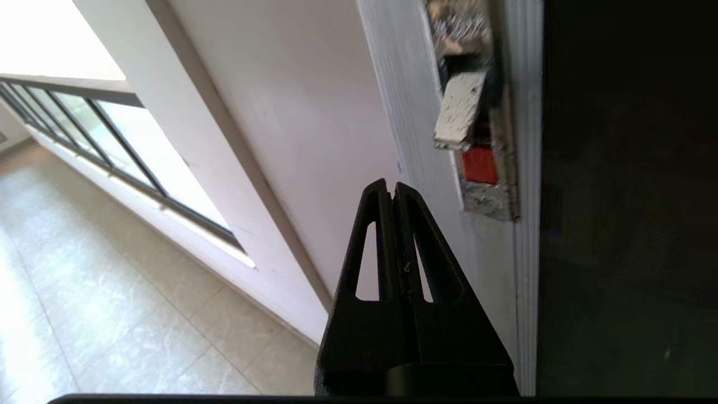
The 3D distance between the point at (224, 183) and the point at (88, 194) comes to 3.786 m.
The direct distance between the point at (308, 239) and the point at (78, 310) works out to 2.398 m.
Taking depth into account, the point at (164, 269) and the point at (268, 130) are 2.262 m apart.
